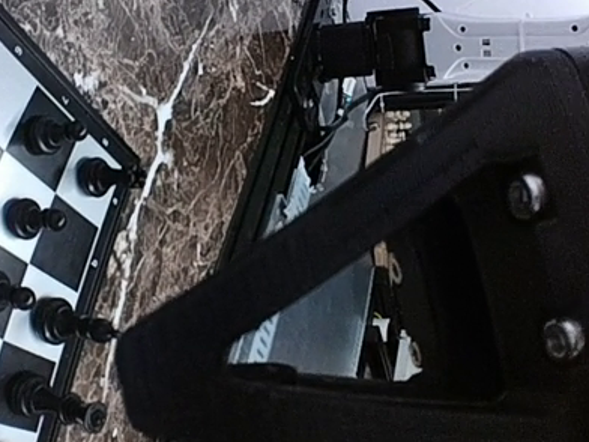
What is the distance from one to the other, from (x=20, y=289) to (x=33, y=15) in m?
0.12

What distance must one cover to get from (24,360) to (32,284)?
0.03 m

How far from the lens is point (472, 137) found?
68 millimetres

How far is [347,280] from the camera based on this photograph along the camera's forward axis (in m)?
0.73

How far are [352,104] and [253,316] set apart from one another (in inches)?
23.50

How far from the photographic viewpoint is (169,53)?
0.30 meters

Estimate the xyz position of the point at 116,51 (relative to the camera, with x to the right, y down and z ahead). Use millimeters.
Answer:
(-93, -89, 250)

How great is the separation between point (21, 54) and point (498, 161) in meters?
0.18

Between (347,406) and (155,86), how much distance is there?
25.7cm

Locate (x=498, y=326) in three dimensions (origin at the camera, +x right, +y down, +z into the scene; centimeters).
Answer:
(3.2, 1.7, 7.5)

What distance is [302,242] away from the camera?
7.0cm

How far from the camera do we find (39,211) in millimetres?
175

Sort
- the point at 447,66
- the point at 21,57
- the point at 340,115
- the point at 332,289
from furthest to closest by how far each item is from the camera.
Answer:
1. the point at 332,289
2. the point at 340,115
3. the point at 447,66
4. the point at 21,57

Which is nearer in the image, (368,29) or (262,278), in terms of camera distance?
(262,278)

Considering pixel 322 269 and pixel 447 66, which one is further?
pixel 447 66

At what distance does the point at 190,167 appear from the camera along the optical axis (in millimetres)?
327

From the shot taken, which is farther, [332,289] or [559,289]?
[332,289]

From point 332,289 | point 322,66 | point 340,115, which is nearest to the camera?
point 322,66

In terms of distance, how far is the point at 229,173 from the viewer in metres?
0.38

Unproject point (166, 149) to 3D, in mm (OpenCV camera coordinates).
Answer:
(-76, -42, 298)

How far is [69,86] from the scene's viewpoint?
0.20m

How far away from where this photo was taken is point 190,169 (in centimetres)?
32.8
